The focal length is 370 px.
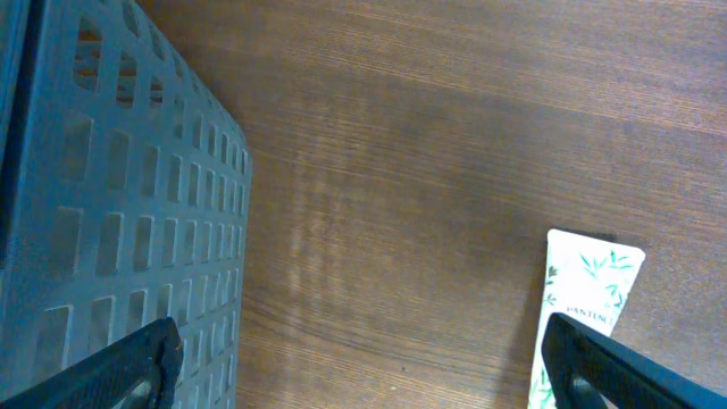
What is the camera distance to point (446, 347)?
345 mm

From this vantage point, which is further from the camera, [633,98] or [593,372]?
[633,98]

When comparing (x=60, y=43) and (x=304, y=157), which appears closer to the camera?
(x=60, y=43)

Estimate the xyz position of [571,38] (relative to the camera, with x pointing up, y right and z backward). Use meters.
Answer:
(0.167, 0.206, -0.365)

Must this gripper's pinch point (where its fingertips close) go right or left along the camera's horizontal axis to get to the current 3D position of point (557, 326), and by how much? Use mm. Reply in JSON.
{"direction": "right", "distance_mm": 48}

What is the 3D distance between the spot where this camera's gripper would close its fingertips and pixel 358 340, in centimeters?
27.5

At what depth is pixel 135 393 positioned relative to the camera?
0.273ft

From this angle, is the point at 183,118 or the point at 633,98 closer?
the point at 183,118

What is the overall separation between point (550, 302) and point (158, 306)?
0.312 meters

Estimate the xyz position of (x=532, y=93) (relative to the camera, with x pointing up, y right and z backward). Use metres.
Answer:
(0.111, 0.165, -0.363)

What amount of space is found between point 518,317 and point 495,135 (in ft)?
0.573

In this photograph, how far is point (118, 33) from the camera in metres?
0.157

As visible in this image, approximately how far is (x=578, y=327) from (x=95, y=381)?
3.94 inches

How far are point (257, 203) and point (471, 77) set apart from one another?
0.829ft

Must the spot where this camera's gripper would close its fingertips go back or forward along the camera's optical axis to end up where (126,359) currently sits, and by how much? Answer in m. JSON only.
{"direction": "back", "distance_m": 0.020}

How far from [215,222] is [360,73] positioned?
0.212 meters

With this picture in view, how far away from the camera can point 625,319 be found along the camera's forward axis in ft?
1.089

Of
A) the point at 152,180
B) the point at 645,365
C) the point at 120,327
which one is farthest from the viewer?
the point at 152,180

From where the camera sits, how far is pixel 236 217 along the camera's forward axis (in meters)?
0.341

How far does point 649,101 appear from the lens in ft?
1.150

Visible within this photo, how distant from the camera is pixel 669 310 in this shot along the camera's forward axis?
32.9 centimetres

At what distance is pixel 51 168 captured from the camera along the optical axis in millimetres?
122

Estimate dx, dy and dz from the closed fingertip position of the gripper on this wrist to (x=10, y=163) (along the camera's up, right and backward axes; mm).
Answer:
(46, -105, -14)

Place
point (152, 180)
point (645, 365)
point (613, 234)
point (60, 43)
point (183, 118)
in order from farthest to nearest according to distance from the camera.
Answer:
point (613, 234) → point (183, 118) → point (152, 180) → point (60, 43) → point (645, 365)

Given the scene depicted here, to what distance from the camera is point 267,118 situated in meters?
0.387

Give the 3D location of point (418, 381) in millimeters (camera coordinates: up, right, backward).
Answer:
(-164, 50, -344)

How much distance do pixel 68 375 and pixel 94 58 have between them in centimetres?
13.1
